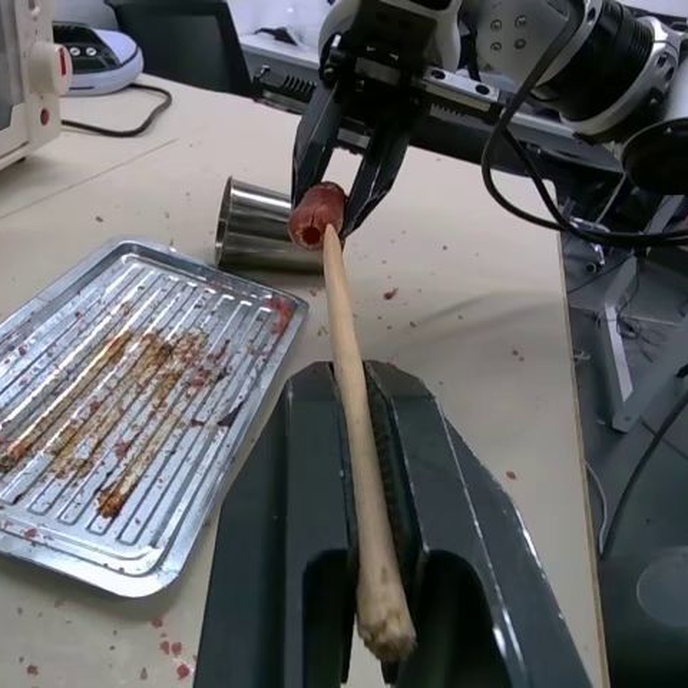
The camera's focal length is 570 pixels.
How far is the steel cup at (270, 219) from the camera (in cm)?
38.5
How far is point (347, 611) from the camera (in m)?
0.062
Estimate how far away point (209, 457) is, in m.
0.248
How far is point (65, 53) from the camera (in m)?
0.440
